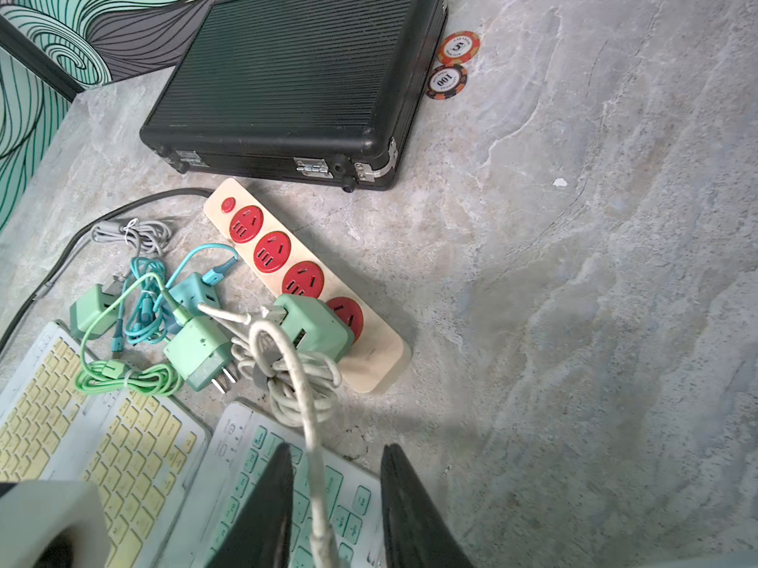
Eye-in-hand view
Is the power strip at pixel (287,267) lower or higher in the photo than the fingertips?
The power strip at pixel (287,267) is higher in the photo.
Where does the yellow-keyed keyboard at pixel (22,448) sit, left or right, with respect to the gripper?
Left, that's it.
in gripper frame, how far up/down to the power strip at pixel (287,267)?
The up/down offset of the power strip at pixel (287,267) from the tool axis, in the tool frame, is 0.9 inches down.
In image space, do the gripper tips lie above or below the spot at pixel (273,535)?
In the picture, the gripper tips are above the spot at pixel (273,535).
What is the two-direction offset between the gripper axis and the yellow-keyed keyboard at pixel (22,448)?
Shift 13.1 inches to the left and 8.4 inches down.
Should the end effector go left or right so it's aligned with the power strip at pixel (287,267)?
Hmm, left.
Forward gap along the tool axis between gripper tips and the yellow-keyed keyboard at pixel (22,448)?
The yellow-keyed keyboard at pixel (22,448): 6.5 inches.
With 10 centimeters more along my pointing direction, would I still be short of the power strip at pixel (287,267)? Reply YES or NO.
YES
